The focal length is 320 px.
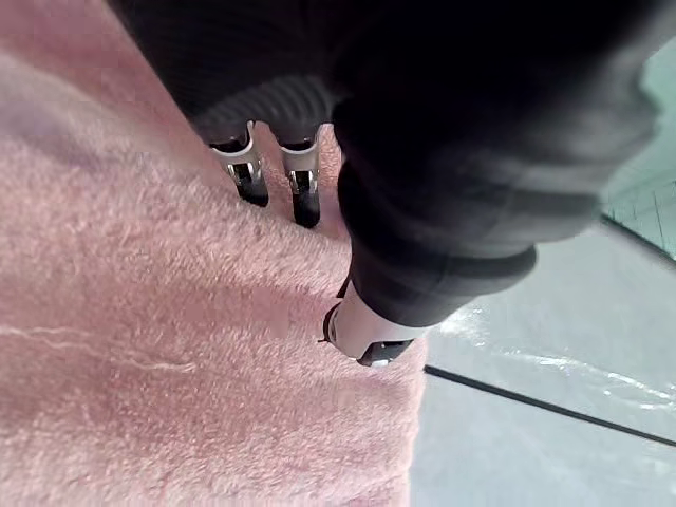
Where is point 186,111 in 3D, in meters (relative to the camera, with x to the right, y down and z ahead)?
(-0.045, -0.043, 0.089)

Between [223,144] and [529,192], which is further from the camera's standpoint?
[223,144]

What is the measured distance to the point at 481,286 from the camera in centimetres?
7.2

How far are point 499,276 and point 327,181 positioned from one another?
10.5 centimetres

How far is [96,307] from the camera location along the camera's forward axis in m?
0.14

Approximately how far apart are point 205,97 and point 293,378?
118mm

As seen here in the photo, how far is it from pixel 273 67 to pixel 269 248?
0.08 m

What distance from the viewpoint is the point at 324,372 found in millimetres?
155

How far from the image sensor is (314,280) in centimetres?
15.1

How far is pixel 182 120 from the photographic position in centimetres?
15.4

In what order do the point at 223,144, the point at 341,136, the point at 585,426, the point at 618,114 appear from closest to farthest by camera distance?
the point at 618,114, the point at 341,136, the point at 223,144, the point at 585,426

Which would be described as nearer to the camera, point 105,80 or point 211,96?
point 211,96

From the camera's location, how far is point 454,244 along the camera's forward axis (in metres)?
0.06

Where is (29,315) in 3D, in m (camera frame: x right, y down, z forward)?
(-0.136, 0.022, 0.135)

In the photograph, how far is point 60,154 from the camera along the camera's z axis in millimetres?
139

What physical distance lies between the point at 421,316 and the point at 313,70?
65 millimetres

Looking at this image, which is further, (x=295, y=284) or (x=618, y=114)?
(x=295, y=284)

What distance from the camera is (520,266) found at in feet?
0.23

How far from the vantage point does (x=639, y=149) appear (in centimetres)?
5.3

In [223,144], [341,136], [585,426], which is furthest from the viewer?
[585,426]

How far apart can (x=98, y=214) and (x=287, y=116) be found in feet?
0.35

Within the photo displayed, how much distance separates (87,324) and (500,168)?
0.17 meters

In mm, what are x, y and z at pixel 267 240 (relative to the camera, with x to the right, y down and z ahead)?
(-36, -11, 144)
